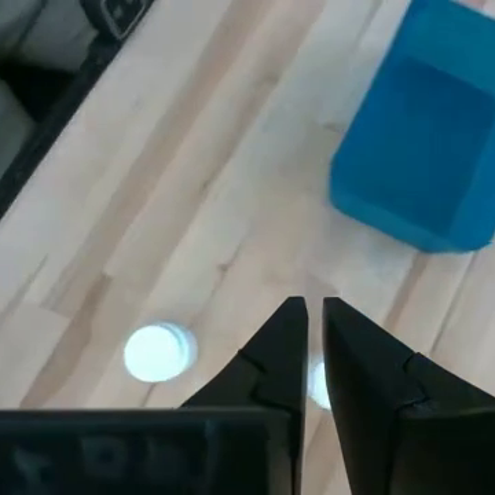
How much should the end effector move right or left, up or down, and forward or back to get to the round cap at column 162, row 345 (cm)?

Left 8.7 cm, then down 10.5 cm, then forward 14.8 cm.

